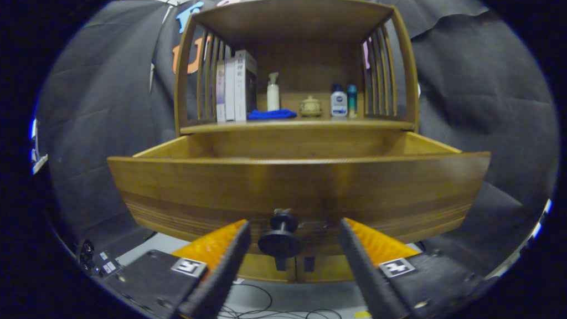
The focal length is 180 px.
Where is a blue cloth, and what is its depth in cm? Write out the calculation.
Pixel: (282, 113)
Edges: (248, 115), (295, 113)
Size in pixels = sqrt((295 - 248)**2 + (115 - 113)**2) = 47 px
Real size ~ 14.8 cm
Distance = focal length * real size / size in pixels = 180 * 14.8 / 47 = 56.7 cm
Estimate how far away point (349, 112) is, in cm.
64.5
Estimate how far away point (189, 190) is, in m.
0.158
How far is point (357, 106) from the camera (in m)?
0.649
